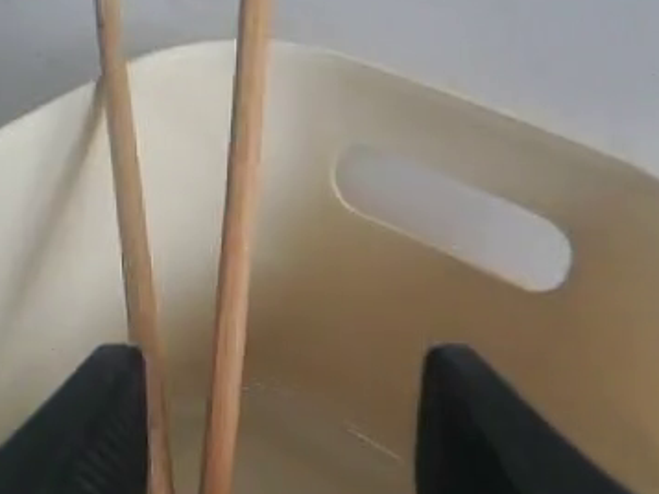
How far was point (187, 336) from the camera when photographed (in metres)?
0.324

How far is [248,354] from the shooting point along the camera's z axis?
1.135ft

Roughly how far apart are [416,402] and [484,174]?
95 mm

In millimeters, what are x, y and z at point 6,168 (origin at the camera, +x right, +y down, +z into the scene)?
(-82, -20, 227)

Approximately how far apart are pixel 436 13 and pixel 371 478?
164 millimetres

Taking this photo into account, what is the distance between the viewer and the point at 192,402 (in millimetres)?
336

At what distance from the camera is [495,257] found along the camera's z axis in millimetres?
286

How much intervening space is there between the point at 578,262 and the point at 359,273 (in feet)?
0.254

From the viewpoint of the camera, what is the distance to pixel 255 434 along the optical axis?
335mm

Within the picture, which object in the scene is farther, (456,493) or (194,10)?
(194,10)

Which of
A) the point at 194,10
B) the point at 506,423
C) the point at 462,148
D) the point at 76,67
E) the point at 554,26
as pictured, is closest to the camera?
the point at 506,423

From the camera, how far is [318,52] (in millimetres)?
272

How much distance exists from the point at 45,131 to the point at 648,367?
0.169m

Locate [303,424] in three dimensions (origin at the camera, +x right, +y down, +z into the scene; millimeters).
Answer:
(-10, 64, 340)

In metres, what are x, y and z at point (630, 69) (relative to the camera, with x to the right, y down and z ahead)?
(0.078, -0.046, 0.237)

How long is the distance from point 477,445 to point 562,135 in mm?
174

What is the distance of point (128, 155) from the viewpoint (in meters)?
0.247

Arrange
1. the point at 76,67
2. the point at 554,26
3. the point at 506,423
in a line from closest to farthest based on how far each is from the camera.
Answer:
the point at 506,423
the point at 554,26
the point at 76,67

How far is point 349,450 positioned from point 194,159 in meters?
0.123

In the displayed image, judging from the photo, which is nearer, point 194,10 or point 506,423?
point 506,423

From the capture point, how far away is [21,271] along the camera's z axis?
0.244 meters

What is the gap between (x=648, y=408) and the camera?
0.248 metres

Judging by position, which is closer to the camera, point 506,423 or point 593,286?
point 506,423
